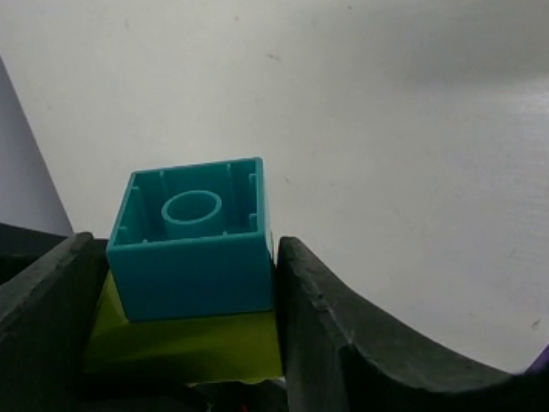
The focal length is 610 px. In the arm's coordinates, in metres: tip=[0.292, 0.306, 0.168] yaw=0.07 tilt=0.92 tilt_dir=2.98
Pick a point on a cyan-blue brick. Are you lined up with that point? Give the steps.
Cyan-blue brick: at (192, 240)
Going straight down, the gripper lands at: (519, 64)
Gap right in the image ~ 0.015 m (as if seen from straight overhead; perspective puts the point's pixel left of the landing spot)
Gap up in the image ~ 0.020 m (as if seen from straight overhead; perspective puts the point's pixel below the landing spot)
Image right, in the arm's axes = (cos(yaw), sin(yaw)) = (cos(0.07), sin(0.07)) = (0.998, 0.070)
Image up, in the arm's axes = (-sin(yaw), cos(yaw)) = (-0.070, 0.998)
Move = gap right * image right + gap up * image up = 0.015 * (0.998, 0.070) + 0.020 * (-0.070, 0.998) = (0.014, 0.021) m
Goal = tip + move = (0.292, 0.306) + (0.014, 0.021) = (0.306, 0.327) m
Length of the move = sqrt(0.014**2 + 0.021**2) = 0.025 m
Lined up (within 0.02 m)? 0.025 >= 0.02, so no
